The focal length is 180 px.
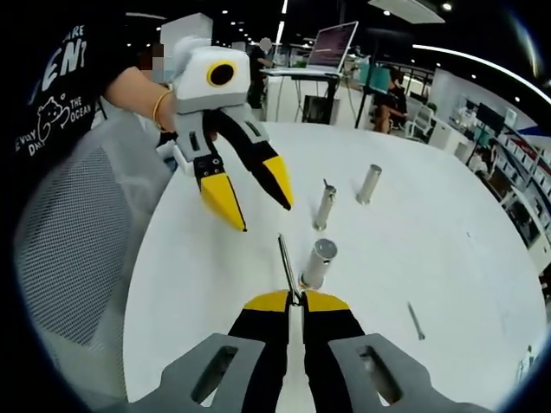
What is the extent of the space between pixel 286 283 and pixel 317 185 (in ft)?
0.580

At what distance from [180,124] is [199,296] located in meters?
0.169

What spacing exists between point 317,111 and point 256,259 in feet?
7.408

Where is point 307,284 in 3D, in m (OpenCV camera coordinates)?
(0.032, 0.077, 0.169)

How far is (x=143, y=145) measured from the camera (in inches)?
10.00

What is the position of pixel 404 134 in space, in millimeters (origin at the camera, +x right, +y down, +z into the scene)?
(1696, -979, 1875)

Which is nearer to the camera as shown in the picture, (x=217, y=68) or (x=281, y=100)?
(x=217, y=68)

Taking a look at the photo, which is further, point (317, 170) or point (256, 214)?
point (317, 170)

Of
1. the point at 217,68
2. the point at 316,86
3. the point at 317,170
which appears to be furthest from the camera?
the point at 316,86

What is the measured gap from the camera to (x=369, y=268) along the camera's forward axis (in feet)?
0.619

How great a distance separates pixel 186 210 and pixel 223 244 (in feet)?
0.280

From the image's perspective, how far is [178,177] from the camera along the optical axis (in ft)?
1.001

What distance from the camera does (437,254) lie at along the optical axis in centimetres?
19.7

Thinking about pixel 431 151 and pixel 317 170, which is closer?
pixel 317 170

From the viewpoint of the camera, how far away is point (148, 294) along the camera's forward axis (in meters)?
0.151

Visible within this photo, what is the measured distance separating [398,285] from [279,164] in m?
0.196

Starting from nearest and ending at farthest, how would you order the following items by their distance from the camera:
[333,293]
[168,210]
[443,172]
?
[333,293] < [168,210] < [443,172]

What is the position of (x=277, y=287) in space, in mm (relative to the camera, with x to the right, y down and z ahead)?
(1, 82, 175)

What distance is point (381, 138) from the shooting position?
517mm

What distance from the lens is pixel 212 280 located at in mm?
175

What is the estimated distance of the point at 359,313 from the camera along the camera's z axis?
15.0 cm

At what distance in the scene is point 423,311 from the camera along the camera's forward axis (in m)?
0.139

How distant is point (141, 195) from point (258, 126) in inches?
8.86
